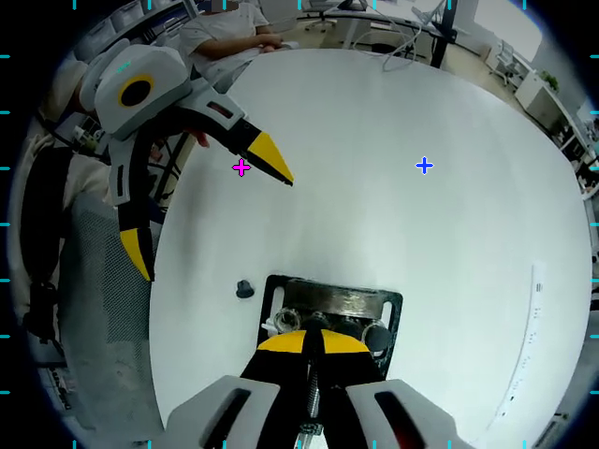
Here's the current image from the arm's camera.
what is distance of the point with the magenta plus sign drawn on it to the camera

9.4 in.

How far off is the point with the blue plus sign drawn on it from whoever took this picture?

8.3 in.

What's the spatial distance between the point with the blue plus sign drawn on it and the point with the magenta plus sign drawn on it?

9.4 in.

